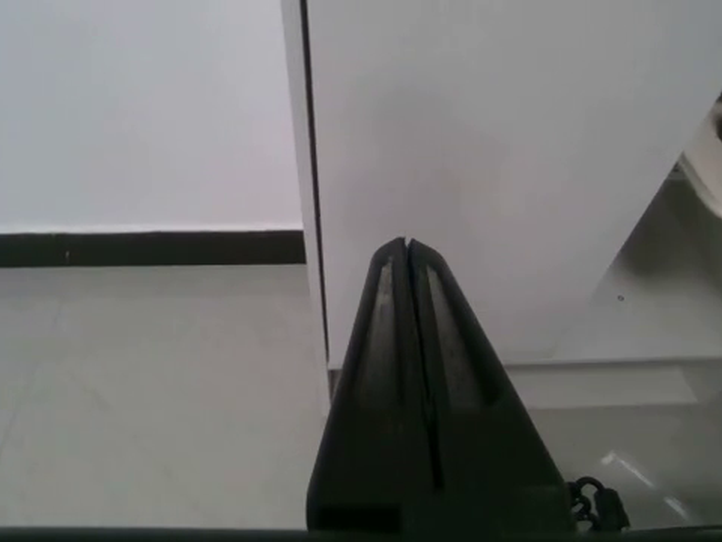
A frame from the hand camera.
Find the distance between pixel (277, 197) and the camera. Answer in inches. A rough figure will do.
25 in.
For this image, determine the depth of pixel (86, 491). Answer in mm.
541 mm.
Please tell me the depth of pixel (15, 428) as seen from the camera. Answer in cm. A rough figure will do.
58 cm.
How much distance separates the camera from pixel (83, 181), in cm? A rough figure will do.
61 cm.
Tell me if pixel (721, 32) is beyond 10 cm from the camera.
Yes.
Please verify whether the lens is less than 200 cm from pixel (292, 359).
Yes.
